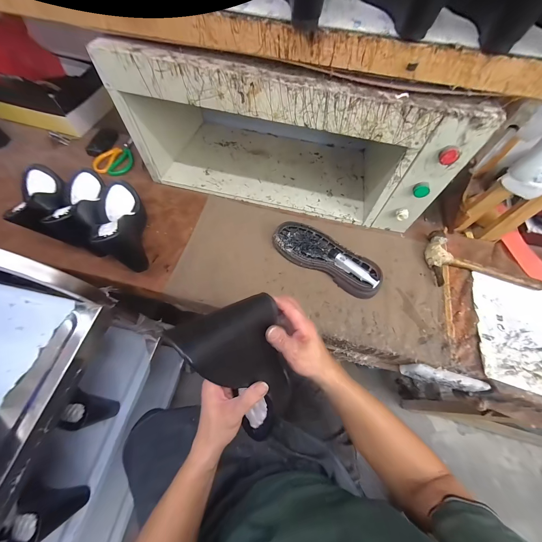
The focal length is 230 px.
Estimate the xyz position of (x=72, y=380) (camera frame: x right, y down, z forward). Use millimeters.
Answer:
(-334, 184, 384)

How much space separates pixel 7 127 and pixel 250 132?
0.71 m

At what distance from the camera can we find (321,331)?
45.7 cm

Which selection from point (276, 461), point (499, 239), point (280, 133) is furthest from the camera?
point (280, 133)

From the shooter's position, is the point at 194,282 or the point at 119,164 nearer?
the point at 194,282

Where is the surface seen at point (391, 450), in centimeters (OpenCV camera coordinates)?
(16.7, 24.9, 31.7)

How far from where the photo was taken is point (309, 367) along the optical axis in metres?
0.31

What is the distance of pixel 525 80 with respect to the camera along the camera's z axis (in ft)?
1.03

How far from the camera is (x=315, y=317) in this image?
46.9 centimetres

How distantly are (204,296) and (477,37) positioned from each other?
0.58m

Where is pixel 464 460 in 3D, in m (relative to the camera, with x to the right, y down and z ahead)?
(0.759, 0.744, 0.893)

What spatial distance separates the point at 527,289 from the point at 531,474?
92.1cm

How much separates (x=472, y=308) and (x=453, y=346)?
0.10 metres

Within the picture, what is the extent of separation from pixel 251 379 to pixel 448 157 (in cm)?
47.3

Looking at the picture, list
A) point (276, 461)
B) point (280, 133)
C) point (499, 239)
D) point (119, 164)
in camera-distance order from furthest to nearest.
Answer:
point (280, 133) → point (119, 164) → point (499, 239) → point (276, 461)

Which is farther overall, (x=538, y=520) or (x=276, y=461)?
(x=538, y=520)

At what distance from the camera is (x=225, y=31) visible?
0.35 meters

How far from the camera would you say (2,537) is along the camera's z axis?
0.42 m

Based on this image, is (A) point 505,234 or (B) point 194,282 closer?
(B) point 194,282

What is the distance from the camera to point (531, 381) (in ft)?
1.35

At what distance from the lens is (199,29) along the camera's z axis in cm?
35.2

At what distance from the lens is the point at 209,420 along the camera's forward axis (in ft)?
0.96

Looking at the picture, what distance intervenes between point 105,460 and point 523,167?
3.401 feet
